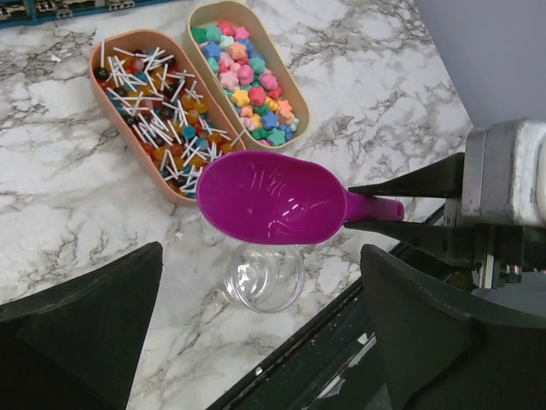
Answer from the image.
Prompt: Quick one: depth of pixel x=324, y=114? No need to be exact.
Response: Approximately 50 centimetres

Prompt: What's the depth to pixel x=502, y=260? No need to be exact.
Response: Approximately 18 centimetres

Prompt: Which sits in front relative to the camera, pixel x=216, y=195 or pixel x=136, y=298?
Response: Pixel x=136, y=298

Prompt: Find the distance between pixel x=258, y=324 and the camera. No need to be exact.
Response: Approximately 40 centimetres

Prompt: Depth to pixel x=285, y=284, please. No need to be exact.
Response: Approximately 42 centimetres

